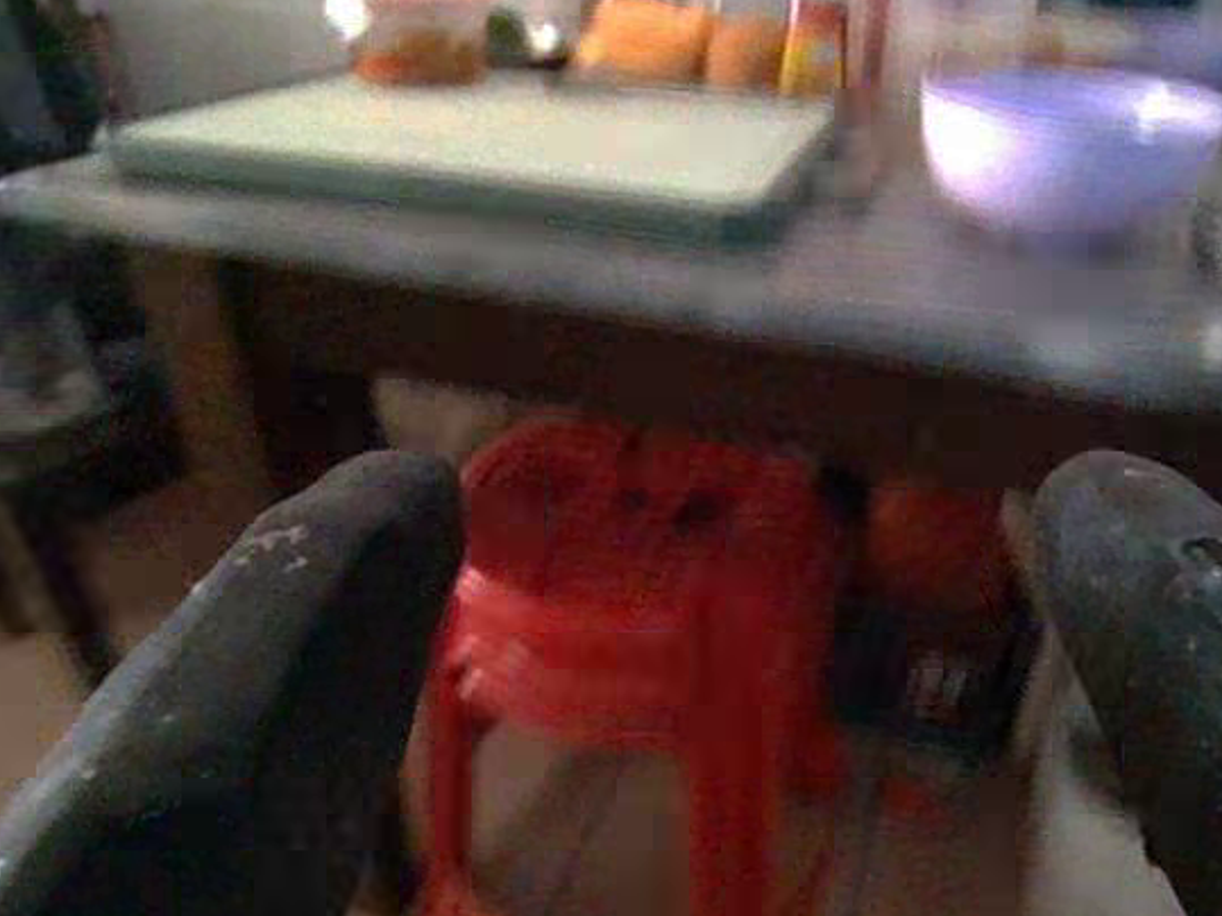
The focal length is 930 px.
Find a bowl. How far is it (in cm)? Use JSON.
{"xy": [1039, 150], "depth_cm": 39.7}
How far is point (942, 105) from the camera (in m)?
0.41
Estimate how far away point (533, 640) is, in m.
0.59
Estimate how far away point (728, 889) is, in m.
0.69
